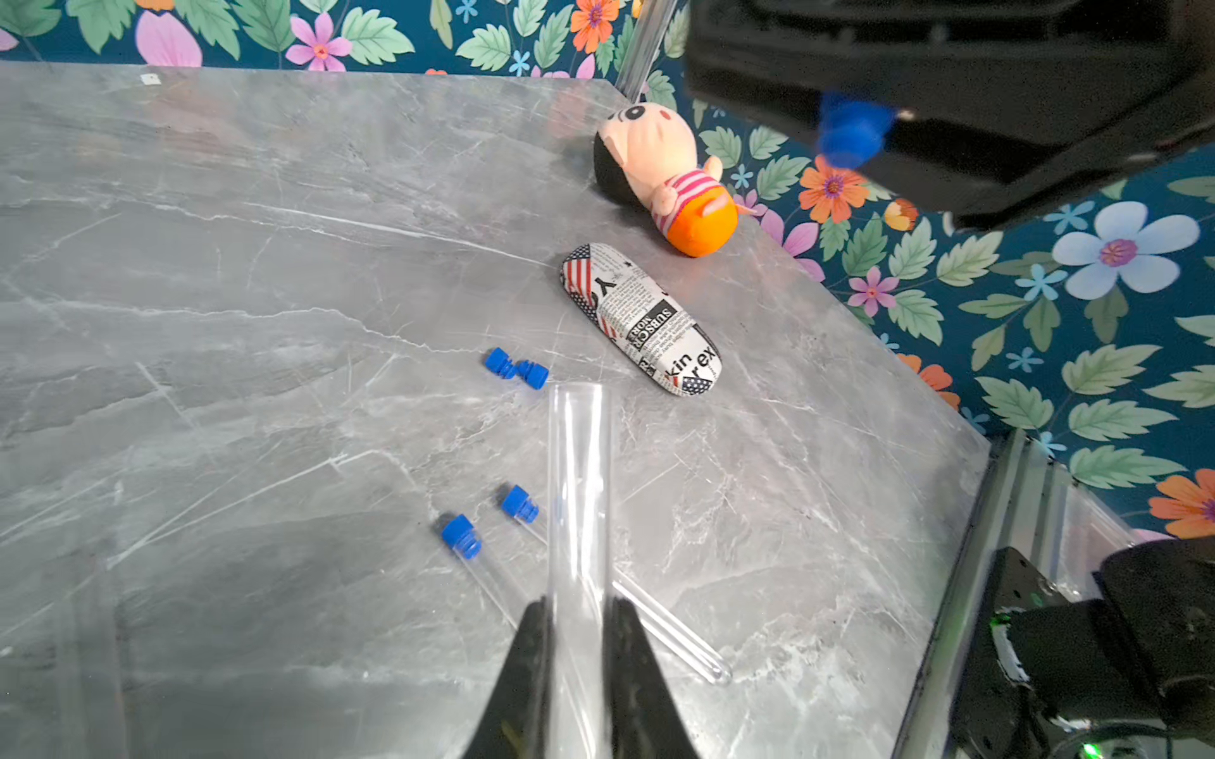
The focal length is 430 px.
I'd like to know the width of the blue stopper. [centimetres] 1.4
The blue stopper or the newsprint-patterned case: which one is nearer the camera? blue stopper
